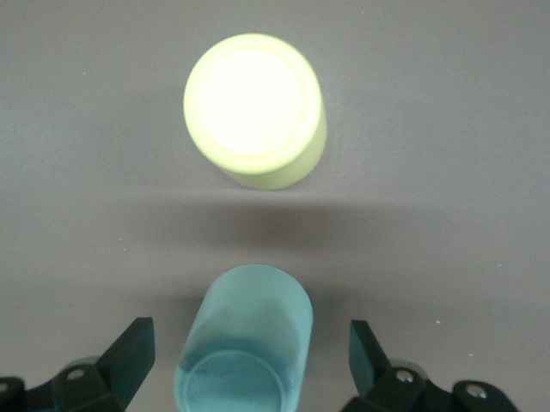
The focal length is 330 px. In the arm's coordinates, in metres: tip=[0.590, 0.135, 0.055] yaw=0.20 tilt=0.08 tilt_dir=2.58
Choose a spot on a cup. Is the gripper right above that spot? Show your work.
Cup: at (245, 349)
Where the gripper would land: (255, 328)
Gap right in the image ≈ -0.002 m
Gap up in the image ≈ 0.001 m
Image right, in the arm's axes = (cos(yaw), sin(yaw)) = (cos(0.20), sin(0.20)) = (0.980, 0.199)
Image up, in the arm's axes = (-sin(yaw), cos(yaw)) = (-0.199, 0.980)
Move = gap right × image right + gap up × image up = -0.002 × (0.980, 0.199) + 0.001 × (-0.199, 0.980) = (-0.002, 0.001) m
Goal = tip + move = (0.590, 0.135) + (-0.002, 0.001) = (0.588, 0.136) m
Length of the move = √((-0.002)² + 0.001²) = 0.002 m
Lined up (within 0.02 m)? 0.002 < 0.02, so yes
